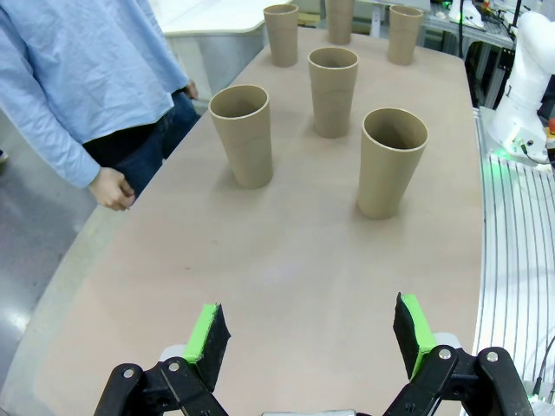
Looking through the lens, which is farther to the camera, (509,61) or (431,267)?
(509,61)

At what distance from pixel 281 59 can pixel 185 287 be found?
0.628m

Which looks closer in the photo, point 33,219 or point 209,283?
point 209,283

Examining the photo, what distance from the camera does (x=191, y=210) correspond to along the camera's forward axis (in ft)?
1.724

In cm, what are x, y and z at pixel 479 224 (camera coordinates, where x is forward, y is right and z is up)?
(45.8, 33.9, -1.9)

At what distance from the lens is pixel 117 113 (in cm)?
62.5

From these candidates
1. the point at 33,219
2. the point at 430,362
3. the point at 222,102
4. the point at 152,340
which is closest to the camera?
the point at 430,362

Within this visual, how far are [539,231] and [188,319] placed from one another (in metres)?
0.793

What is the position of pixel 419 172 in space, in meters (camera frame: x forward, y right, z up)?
(0.534, 0.257, 0.077)

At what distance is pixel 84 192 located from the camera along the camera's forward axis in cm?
187.7

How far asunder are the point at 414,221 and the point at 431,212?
0.038m

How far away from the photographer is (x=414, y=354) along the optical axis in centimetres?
9.9

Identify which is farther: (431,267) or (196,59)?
(196,59)

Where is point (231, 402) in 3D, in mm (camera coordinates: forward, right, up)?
(344, -60, -237)

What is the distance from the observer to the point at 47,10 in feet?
1.315

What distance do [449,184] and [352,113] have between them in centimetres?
25.9

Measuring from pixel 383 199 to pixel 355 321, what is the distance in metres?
0.176

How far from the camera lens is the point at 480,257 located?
423 mm

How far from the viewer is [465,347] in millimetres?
348

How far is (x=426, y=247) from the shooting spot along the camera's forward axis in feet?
1.462

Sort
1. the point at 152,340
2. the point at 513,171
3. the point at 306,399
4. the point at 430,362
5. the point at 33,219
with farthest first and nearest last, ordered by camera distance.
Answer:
the point at 33,219 > the point at 513,171 > the point at 152,340 > the point at 306,399 > the point at 430,362

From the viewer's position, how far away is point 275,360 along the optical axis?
14.71 inches

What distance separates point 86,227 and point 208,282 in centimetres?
165.7
